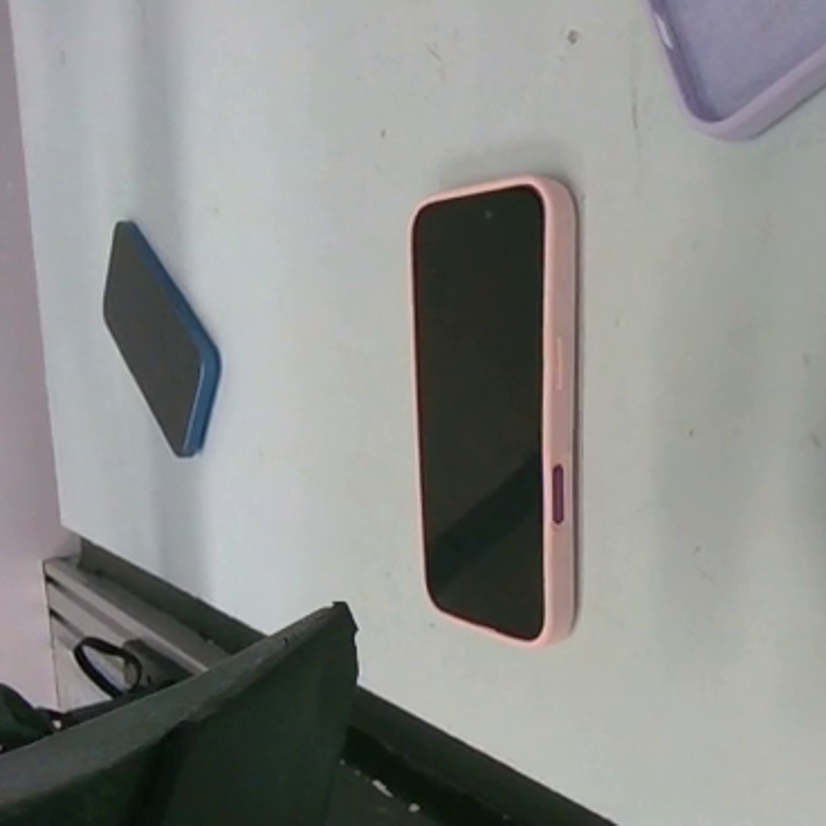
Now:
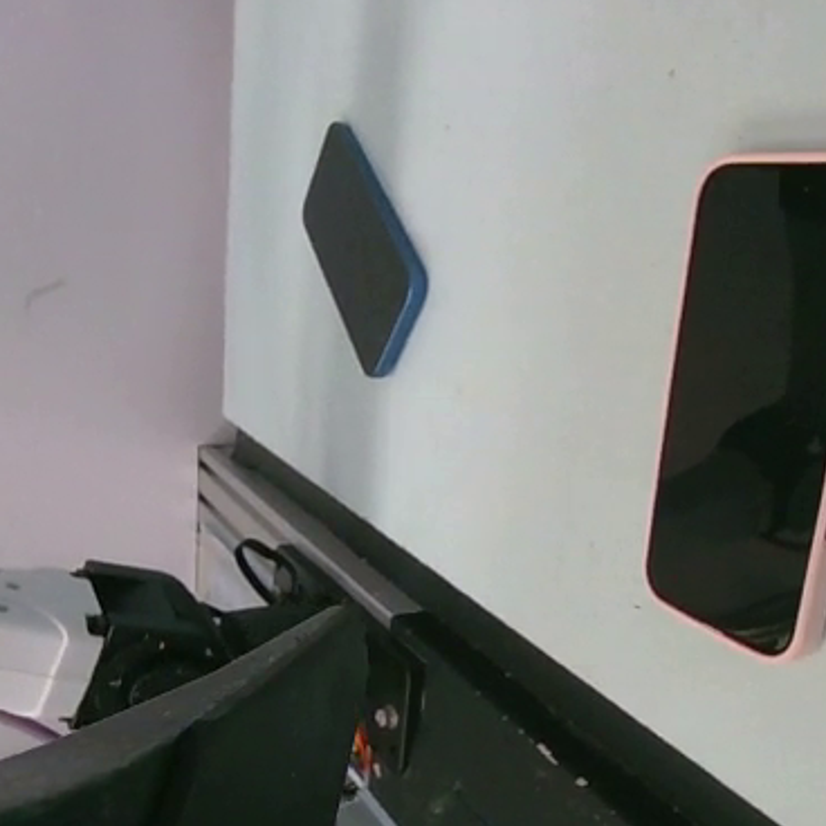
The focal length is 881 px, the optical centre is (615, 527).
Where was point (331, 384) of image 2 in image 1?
[153, 475]
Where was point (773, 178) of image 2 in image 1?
[463, 210]
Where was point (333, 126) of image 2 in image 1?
[119, 225]
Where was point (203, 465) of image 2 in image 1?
[49, 580]
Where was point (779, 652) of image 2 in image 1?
[536, 635]
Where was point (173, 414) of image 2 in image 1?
[12, 531]
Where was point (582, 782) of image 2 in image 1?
[415, 808]
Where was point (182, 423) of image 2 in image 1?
[24, 541]
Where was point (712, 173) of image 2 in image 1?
[418, 214]
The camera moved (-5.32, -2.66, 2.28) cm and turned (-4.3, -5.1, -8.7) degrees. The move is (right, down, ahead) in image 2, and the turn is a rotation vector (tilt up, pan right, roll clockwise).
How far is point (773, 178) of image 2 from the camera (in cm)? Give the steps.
In image 1: (463, 210)
Lens distortion: small
With the camera's turn undone = (463, 210) rotated by (4.3, 5.1, 8.7) degrees = (595, 123)
Parallax in x = 595 − 773 = -178 px
Pixels from centre = 595 − 615 = -20 px
Depth = (focal length × move right − pixels from centre × move ahead) / parallax = (881 × (-5.32) − (-20) × 2.28) / (-178) = (-4686.92 − (-45.6)) / (-178) = -4641.32 / (-178) = 26.1 cm
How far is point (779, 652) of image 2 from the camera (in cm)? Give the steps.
In image 1: (536, 635)
Lens distortion: small
With the camera's turn undone = (536, 635) rotated by (4.3, 5.1, 8.7) degrees = (604, 561)
Parallax in x = 604 − 779 = -175 px
Pixels from centre = 604 − 615 = -11 px
Depth = (focal length × move right − pixels from centre × move ahead) / parallax = (881 × (-5.32) − (-11) × 2.28) / (-175) = (-4686.92 − (-25.08)) / (-175) = -4661.84 / (-175) = 26.6 cm
